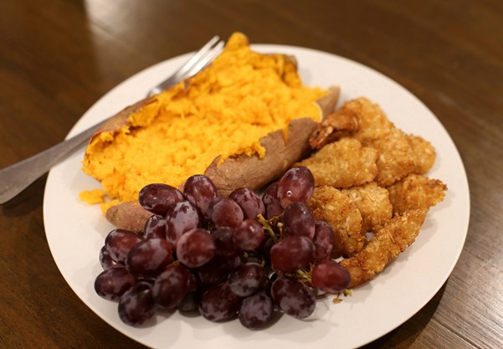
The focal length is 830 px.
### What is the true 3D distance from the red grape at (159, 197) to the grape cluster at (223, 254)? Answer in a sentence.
It comes to 52 mm.

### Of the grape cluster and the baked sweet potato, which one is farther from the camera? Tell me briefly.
the baked sweet potato

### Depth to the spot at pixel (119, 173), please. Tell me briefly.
Depth: 504 mm.

